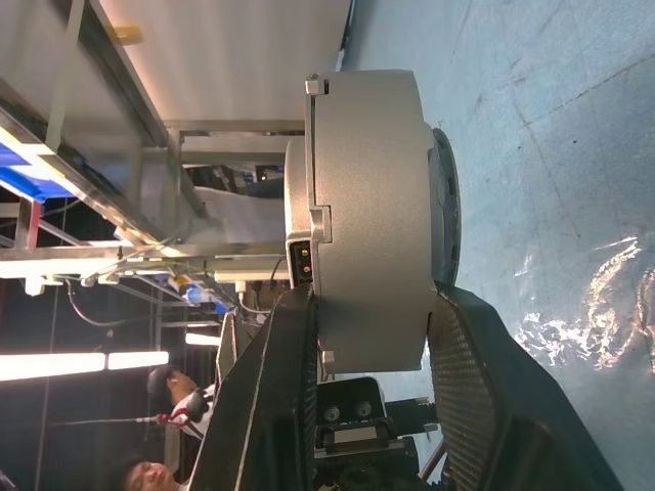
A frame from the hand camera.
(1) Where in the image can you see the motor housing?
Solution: 370,216
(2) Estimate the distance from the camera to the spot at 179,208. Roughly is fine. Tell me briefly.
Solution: I'd estimate 94 centimeters.
